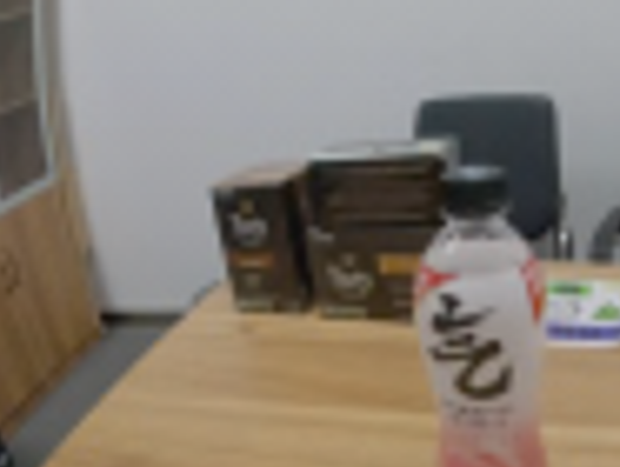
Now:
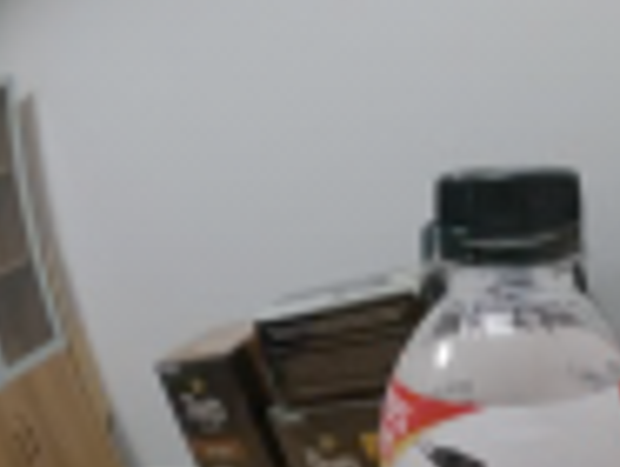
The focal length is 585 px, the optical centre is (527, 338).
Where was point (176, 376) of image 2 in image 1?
[229, 199]
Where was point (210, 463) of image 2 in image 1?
[241, 272]
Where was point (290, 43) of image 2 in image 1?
out of view
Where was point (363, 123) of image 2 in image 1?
[379, 1]
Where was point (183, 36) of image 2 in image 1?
out of view
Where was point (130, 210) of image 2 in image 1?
[140, 56]
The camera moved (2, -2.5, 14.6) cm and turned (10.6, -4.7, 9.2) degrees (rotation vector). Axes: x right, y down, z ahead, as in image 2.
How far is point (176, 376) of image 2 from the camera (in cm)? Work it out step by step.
In image 1: (229, 199)
Lens distortion: too large to triangulate
Depth by eye ≈ 42.3 cm
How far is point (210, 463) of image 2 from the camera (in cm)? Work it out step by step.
In image 1: (241, 272)
Lens distortion: too large to triangulate
Depth by eye ≈ 45.1 cm
